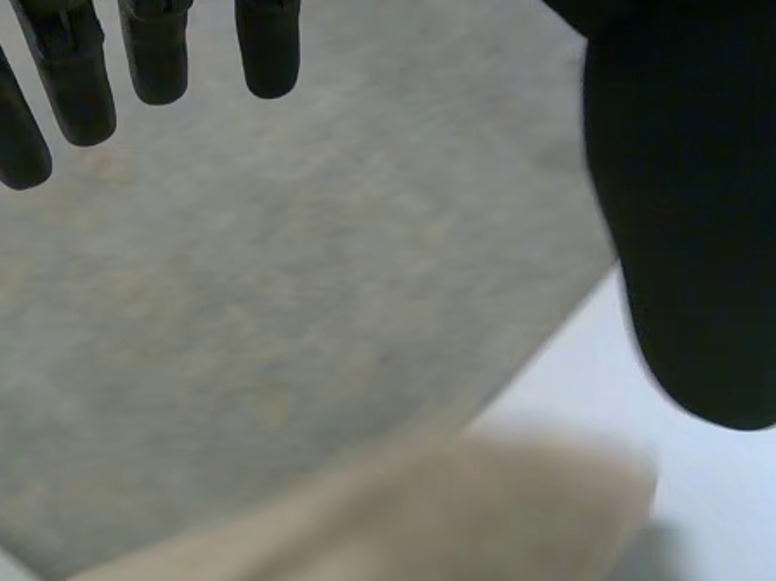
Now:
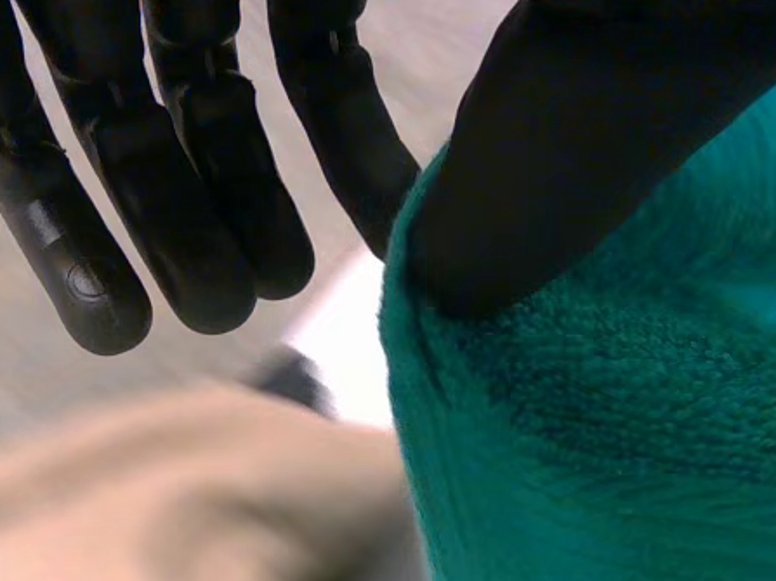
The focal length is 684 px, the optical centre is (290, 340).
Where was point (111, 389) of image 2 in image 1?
[284, 473]
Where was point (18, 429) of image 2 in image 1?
[192, 509]
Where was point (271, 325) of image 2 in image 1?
[447, 414]
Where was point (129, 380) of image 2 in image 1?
[301, 465]
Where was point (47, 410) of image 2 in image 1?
[221, 491]
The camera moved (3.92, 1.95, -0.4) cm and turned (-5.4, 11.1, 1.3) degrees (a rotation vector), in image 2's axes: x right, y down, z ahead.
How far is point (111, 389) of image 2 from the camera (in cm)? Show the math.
Match in image 1: (284, 473)
Lens distortion: small
Without the rotation = (284, 473) rotated by (5.4, -11.1, -1.3) degrees = (153, 411)
Shift in x = 153 - 111 = 42 px
Pixels from centre = 153 - 290 = -137 px
Depth = (focal length * move right - pixels from centre * move ahead) / shift = (684 * 3.92 - (-137) * (-0.4)) / 42 = (2681.28 - 54.8) / 42 = 2626.48 / 42 = 62.5 cm
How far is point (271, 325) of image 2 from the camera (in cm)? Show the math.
Match in image 1: (447, 414)
Lens distortion: small
Without the rotation = (447, 414) rotated by (5.4, -11.1, -1.3) degrees = (312, 346)
Shift in x = 312 - 271 = 41 px
Pixels from centre = 312 - 290 = 22 px
Depth = (focal length * move right - pixels from centre * move ahead) / shift = (684 * 3.92 - 22 * (-0.4)) / 41 = (2681.28 - (-8.8)) / 41 = 2690.08 / 41 = 65.6 cm
